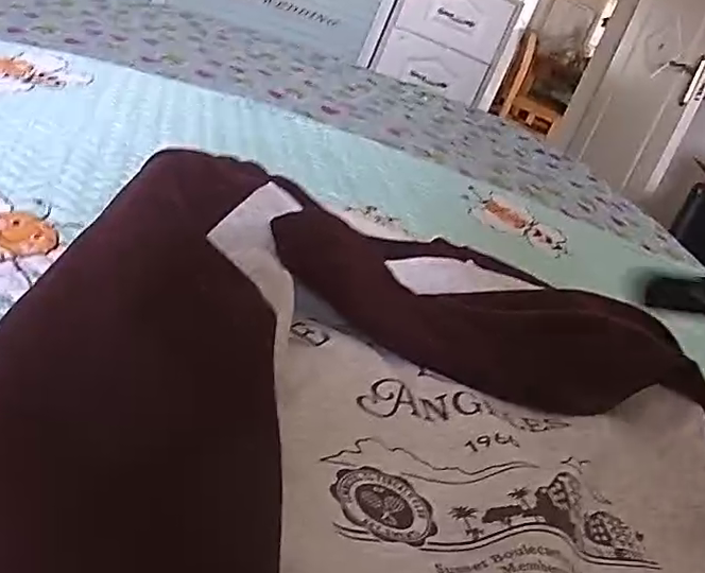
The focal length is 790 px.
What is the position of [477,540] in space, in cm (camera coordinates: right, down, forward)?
(5.5, 10.8, 32.8)

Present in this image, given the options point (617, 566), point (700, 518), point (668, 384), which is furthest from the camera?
point (668, 384)

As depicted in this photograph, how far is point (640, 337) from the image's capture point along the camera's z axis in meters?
0.530

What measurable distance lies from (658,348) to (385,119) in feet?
2.551

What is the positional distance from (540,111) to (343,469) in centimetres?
378.2

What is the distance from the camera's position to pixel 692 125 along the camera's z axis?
2799mm

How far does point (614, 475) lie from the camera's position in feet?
1.415

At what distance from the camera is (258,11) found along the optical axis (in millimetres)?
2460

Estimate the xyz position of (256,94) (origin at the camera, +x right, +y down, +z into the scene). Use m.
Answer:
(-0.122, -0.258, 1.036)

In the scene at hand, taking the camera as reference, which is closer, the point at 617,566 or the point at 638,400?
the point at 617,566

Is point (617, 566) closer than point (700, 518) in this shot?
Yes

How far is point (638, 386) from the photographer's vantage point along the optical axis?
0.505m

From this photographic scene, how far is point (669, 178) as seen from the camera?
9.290 feet

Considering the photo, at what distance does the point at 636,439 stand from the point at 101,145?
456mm

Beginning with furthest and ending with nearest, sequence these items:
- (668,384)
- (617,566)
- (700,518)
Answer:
(668,384), (700,518), (617,566)

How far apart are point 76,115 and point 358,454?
462 millimetres

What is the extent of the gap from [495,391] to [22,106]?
470 millimetres

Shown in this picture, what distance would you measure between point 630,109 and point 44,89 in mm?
2852

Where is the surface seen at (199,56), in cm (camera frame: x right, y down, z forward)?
(-22.3, -35.6, 116.4)

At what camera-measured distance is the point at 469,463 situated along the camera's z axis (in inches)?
14.95

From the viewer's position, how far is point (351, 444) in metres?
0.354

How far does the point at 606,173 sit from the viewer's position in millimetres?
3137
